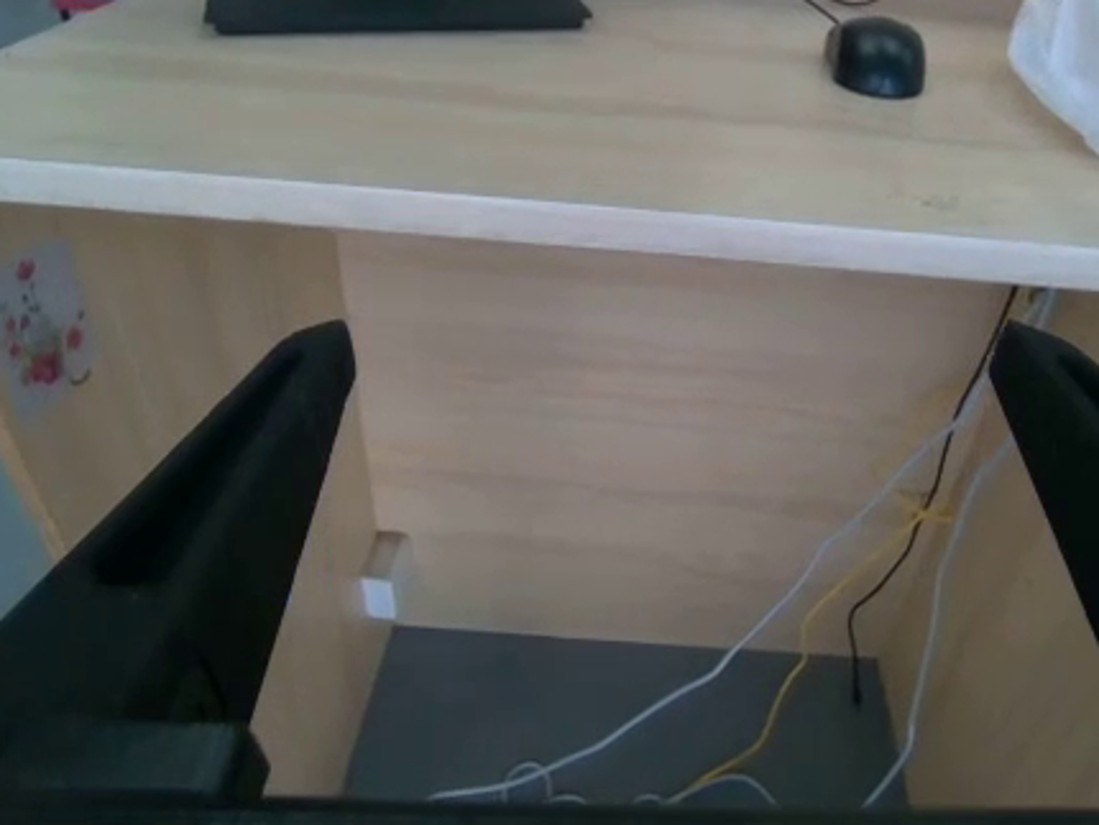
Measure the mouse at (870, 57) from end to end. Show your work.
Actual size ≈ 5.2 cm
Edge pixels: (826, 57), (923, 57)
Apparent size = 923 - 826 = 97 px
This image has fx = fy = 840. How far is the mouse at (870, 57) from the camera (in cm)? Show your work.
Distance = focal length × actual size / apparent size = 840 × 5.2 / 97 = 45.0 cm
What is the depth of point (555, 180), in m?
0.350
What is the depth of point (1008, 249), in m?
0.336
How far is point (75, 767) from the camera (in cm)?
6.2
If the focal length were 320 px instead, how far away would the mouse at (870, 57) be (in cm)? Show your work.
Distance = focal length × actual size / apparent size = 320 × 5.2 / 97 = 17.2 cm
